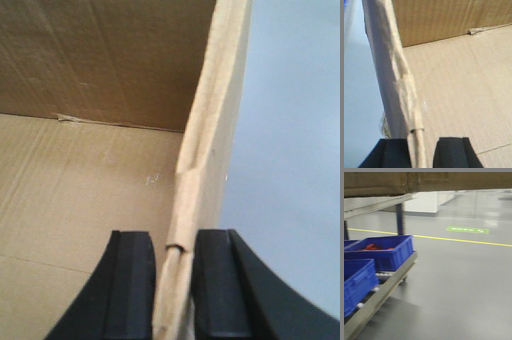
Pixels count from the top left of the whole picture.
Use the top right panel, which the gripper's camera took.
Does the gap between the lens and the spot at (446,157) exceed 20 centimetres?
Nope.
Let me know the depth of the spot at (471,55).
35.0 centimetres.
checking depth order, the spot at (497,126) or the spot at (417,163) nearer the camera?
The spot at (417,163).
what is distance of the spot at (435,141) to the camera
29.6 centimetres.
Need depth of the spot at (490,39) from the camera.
36.3 centimetres.
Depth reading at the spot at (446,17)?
31.7 centimetres.
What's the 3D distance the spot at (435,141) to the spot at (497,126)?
6.9 centimetres.
